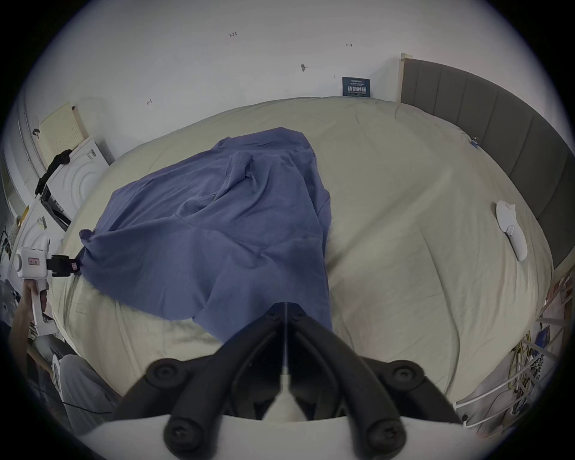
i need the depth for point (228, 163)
295 mm
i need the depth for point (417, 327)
118 mm
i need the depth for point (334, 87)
728 mm
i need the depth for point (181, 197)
266 mm
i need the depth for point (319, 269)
159 mm
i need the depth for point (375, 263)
167 mm
